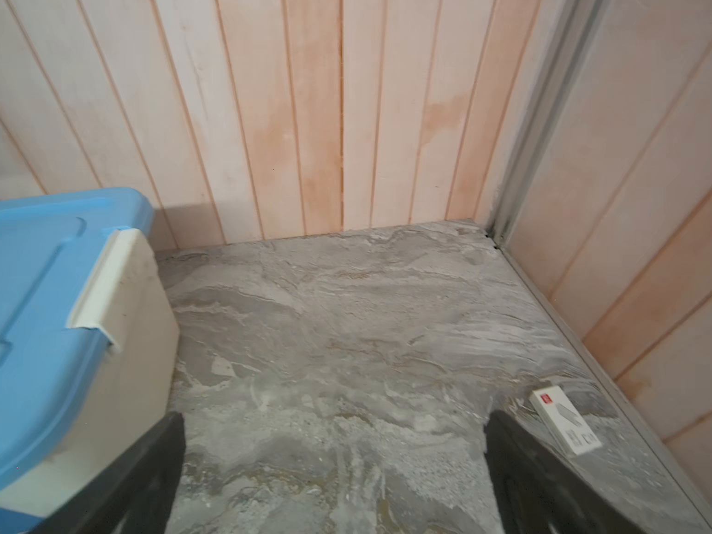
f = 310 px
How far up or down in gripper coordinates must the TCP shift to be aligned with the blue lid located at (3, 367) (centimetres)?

4 centimeters down

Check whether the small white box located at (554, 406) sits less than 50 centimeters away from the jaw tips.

yes

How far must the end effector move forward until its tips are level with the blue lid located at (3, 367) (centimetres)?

7 centimeters

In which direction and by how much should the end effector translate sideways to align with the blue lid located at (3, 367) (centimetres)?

18 centimeters left

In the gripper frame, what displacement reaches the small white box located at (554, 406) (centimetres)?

22 centimeters right, 18 centimeters down, 15 centimeters forward

